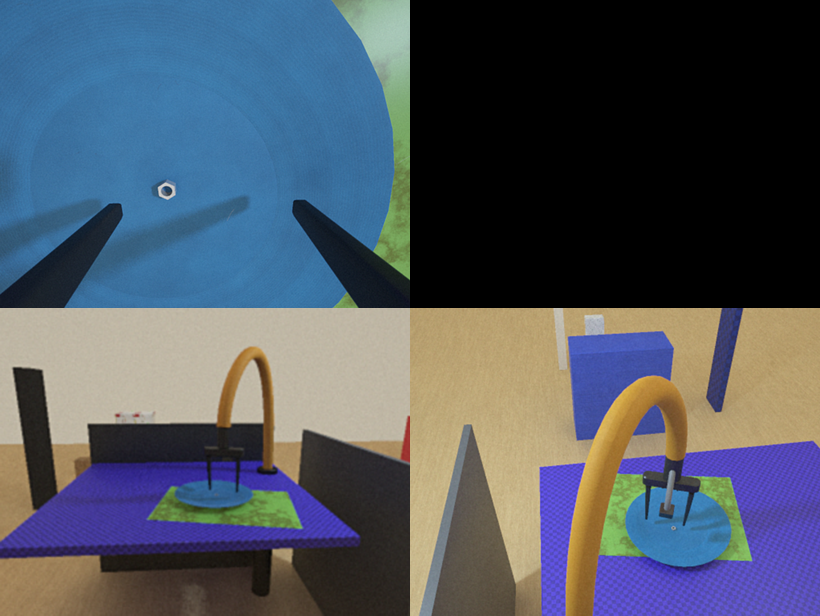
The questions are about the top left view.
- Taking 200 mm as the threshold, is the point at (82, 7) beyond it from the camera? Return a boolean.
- false
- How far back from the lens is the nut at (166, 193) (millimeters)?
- Roughly 115 mm from the viewpoint.
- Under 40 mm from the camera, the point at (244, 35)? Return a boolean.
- false
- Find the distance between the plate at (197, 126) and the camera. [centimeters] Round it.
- Estimated at 11 cm.
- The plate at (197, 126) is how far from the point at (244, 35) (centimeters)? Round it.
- Somewhere around 5 cm.
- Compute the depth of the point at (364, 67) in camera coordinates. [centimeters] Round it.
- The point at (364, 67) sits about 9 cm away.
